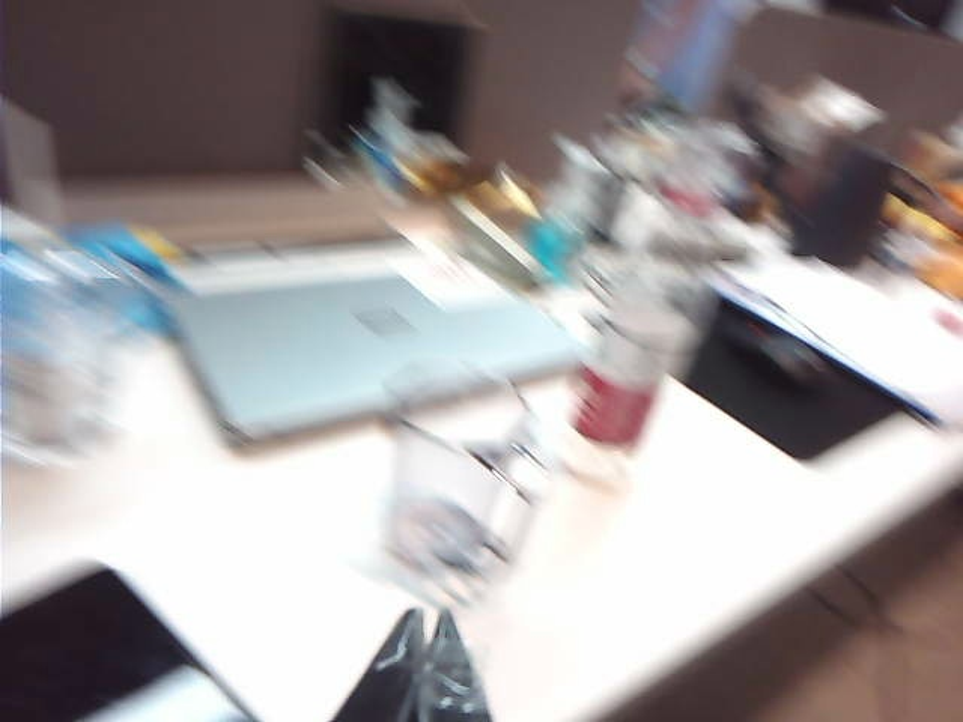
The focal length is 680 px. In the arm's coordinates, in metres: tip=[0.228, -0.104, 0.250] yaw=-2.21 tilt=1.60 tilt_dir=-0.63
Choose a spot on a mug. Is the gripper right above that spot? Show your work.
Mug: at (452, 504)
Spot straight below the gripper: below the picture
Offset right in the picture ~ 0.003 m
Offset up in the picture ~ 0.223 m
Picture right, in the arm's axes = (cos(yaw), sin(yaw)) = (cos(-2.21), sin(-2.21)) = (-0.597, -0.803)
Picture up, in the arm's axes = (-sin(yaw), cos(yaw)) = (0.803, -0.597)
Move = offset right * picture right + offset up * picture up = 0.003 * (-0.597, -0.803) + 0.223 * (0.803, -0.597) = (0.177, -0.136) m
Goal = tip + move = (0.228, -0.104) + (0.177, -0.136) = (0.405, -0.240) m
Length of the move = sqrt(0.177**2 + (-0.136)**2) = 0.223 m
Lined up (within 0.02 m)? 0.223 >= 0.02, so no
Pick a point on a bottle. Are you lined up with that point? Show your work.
Bottle: at (631, 360)
Spot straight below the gripper: below the picture
Offset right in the picture ~ 0.108 m
Offset up in the picture ~ 0.327 m
Picture right, in the arm's axes = (cos(yaw), sin(yaw)) = (cos(-2.21), sin(-2.21)) = (-0.597, -0.803)
Picture up, in the arm's axes = (-sin(yaw), cos(yaw)) = (0.803, -0.597)
Move = offset right * picture right + offset up * picture up = 0.108 * (-0.597, -0.803) + 0.327 * (0.803, -0.597) = (0.198, -0.282) m
Goal = tip + move = (0.228, -0.104) + (0.198, -0.282) = (0.426, -0.386) m
Length of the move = sqrt(0.198**2 + (-0.282)**2) = 0.345 m
Lined up (within 0.02 m)? 0.345 >= 0.02, so no
